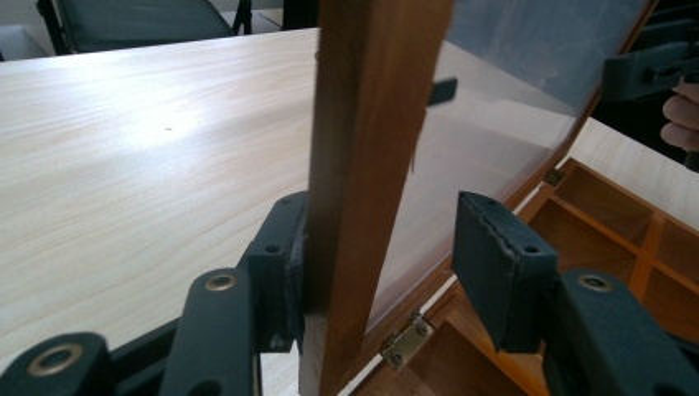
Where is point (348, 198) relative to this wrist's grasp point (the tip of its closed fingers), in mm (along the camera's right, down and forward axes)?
(-11, -6, -57)

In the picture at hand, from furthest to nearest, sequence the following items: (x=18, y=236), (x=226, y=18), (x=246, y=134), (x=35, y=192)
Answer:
1. (x=226, y=18)
2. (x=246, y=134)
3. (x=35, y=192)
4. (x=18, y=236)

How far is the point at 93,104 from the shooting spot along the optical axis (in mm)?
265

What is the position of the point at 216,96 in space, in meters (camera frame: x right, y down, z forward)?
(-0.114, -0.088, 0.311)

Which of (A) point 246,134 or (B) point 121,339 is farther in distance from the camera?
(A) point 246,134

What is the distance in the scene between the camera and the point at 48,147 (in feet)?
0.741

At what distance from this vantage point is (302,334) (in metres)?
0.081

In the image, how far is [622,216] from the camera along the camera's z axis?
0.796 feet

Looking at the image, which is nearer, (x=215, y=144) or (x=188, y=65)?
(x=215, y=144)

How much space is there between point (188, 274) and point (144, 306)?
0.025m

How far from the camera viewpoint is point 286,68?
378mm

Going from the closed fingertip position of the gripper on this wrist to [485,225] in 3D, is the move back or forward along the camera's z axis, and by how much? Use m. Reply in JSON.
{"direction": "back", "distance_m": 0.031}

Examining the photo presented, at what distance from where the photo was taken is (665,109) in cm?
25.2

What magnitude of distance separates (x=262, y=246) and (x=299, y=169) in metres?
0.196

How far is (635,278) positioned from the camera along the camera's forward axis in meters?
0.192

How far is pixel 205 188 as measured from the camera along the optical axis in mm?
231

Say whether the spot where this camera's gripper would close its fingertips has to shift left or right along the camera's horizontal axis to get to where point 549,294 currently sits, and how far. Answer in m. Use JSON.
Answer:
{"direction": "right", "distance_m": 0.028}

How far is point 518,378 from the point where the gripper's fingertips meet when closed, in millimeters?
84

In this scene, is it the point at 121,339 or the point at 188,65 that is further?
the point at 188,65

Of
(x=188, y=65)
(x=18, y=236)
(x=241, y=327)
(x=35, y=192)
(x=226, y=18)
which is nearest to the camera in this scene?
(x=241, y=327)

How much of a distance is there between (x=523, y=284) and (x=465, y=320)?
85mm

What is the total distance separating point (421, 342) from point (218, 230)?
13.4 centimetres

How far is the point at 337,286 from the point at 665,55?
0.225 m

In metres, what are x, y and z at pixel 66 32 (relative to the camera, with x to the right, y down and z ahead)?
(-0.613, -0.360, 0.772)

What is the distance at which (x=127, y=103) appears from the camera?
0.905 feet

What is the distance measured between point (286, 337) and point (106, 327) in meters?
0.131

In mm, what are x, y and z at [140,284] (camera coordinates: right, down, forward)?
(-104, 44, 177)
